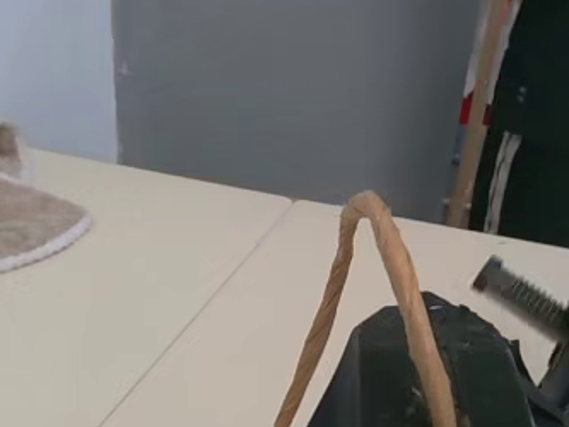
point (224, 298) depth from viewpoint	52.5 cm.
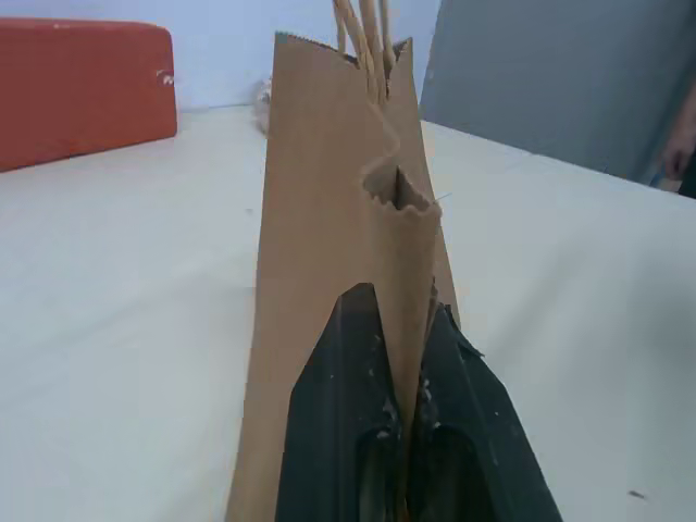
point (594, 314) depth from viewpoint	31.1 cm.
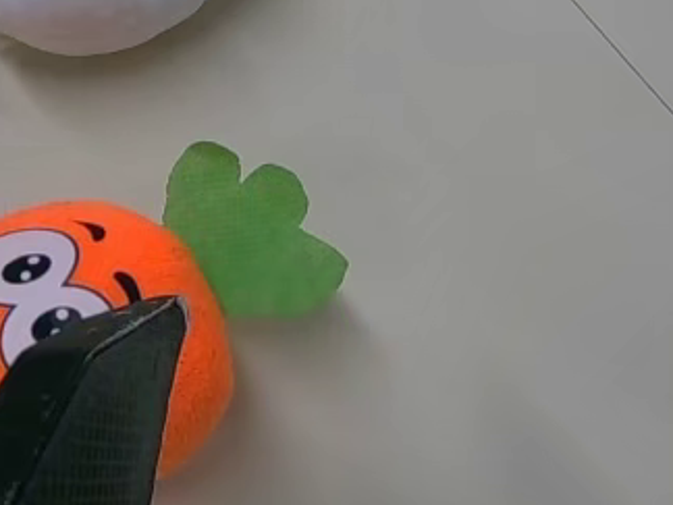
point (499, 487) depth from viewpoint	22.8 cm.
